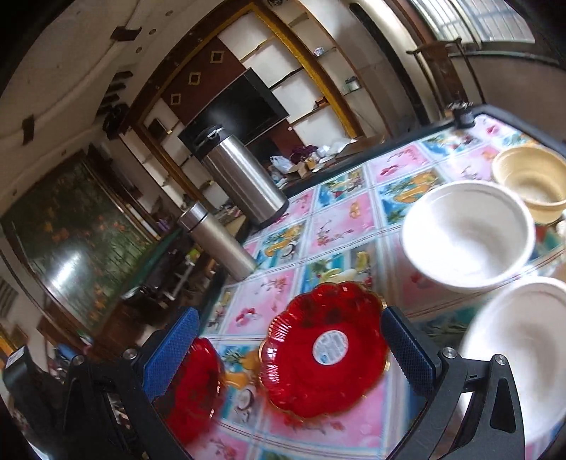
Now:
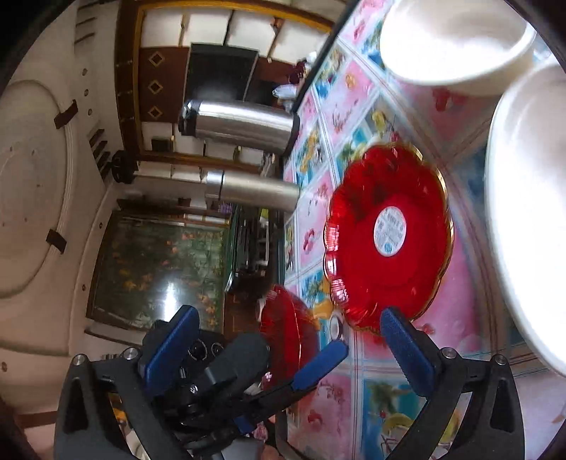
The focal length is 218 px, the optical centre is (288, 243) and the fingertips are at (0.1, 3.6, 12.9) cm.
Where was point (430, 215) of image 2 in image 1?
[370, 351]
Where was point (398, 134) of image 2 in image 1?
[372, 280]
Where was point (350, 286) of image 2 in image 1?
[280, 374]
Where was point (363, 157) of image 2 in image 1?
[337, 285]
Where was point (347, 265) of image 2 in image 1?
[283, 357]
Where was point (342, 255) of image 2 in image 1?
[283, 348]
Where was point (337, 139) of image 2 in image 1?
[316, 250]
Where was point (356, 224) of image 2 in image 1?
[303, 328]
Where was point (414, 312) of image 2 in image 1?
[335, 411]
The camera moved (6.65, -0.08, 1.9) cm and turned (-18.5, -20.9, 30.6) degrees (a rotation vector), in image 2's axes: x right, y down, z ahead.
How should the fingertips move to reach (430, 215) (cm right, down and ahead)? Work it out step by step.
In image 1: (370, 351)
Lens distortion: large, but it has little effect on this depth
With the camera's turn undone = (370, 351) rotated by (18.5, 20.9, -30.6) degrees = (504, 204)
Shift in x = 504 - 430 = 74 px
Pixels from centre = 504 - 288 = 216 px
Depth = (focal length × move right - pixels from centre × move ahead) / shift = (218 × 6.65 - 216 × 1.9) / 74 = (1449.7 - 410.4) / 74 = 1039.3 / 74 = 14.0 cm
Right of the camera ≈ 10.9 cm
Down from the camera ≈ -2.1 cm
From the fingertips = (right, down, depth) - fingertips = (10.9, -2.1, 14.0) - (0.1, 3.6, 12.9) = (10.8, -5.7, 1.1) cm
Between the fingers? no
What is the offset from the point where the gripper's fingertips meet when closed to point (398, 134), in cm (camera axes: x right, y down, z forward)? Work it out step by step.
In image 1: (372, 280)
Lens distortion: too large to triangulate
Estimated depth ≈ 17.4 cm
Right of the camera ≈ 10.8 cm
Down from the camera ≈ -10.6 cm
From the fingertips = (right, down, depth) - fingertips = (10.8, -10.6, 17.4) - (0.1, 3.6, 12.9) = (10.7, -14.2, 4.5) cm
Between the fingers? no
